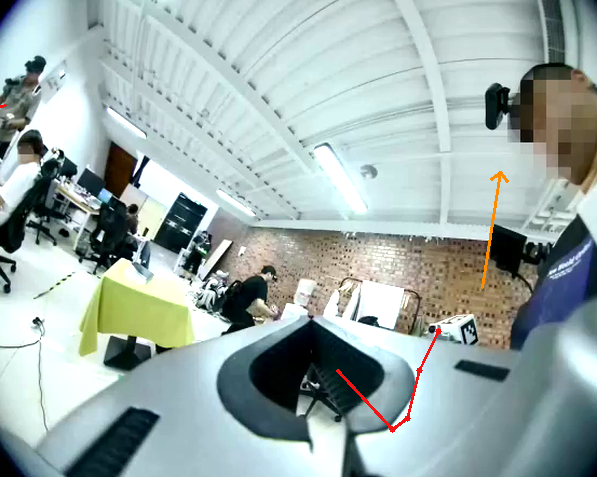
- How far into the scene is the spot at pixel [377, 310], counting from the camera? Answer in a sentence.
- Measured from the camera, the spot at pixel [377, 310] is 1.75 meters away.
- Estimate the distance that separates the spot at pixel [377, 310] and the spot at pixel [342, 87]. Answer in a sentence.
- The spot at pixel [377, 310] and the spot at pixel [342, 87] are 2.44 meters apart.
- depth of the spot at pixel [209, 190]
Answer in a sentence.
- The spot at pixel [209, 190] is at a depth of 4.49 meters.
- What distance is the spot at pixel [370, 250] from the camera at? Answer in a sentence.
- The spot at pixel [370, 250] sits 2.58 meters from the camera.
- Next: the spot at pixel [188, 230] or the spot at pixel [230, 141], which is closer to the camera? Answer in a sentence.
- Comparing how far the spot at pixel [188, 230] and the spot at pixel [230, 141] are from the camera, the nearer is the spot at pixel [230, 141].
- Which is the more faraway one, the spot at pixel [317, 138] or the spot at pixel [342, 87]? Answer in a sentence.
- Ranking the spot at pixel [317, 138] and the spot at pixel [342, 87] by depth, the farther comes out as the spot at pixel [317, 138].
